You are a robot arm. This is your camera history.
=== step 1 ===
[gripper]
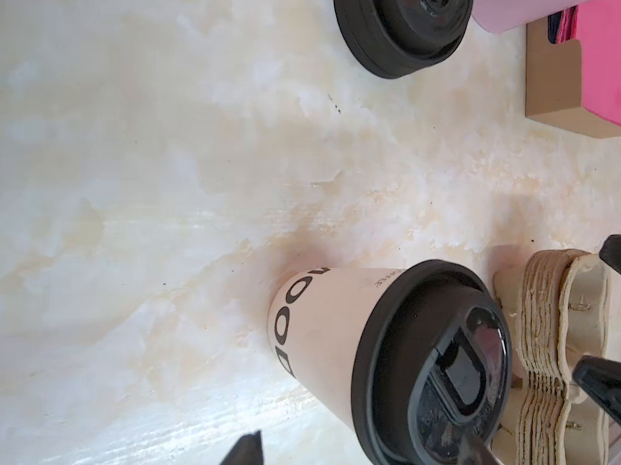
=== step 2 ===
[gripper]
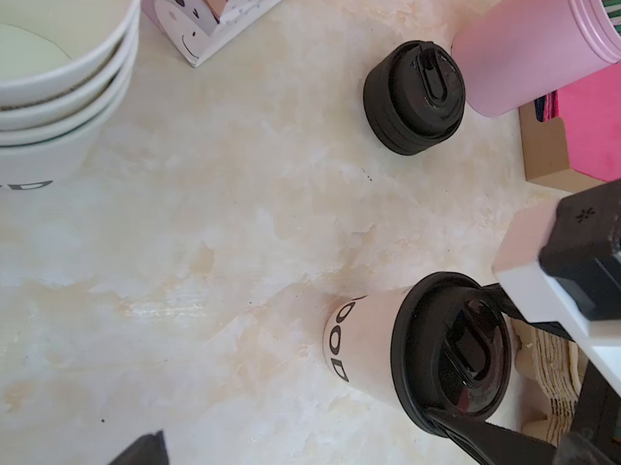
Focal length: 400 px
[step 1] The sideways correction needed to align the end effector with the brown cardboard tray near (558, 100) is 20 cm to the right.
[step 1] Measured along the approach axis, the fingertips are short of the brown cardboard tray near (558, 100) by 34 cm.
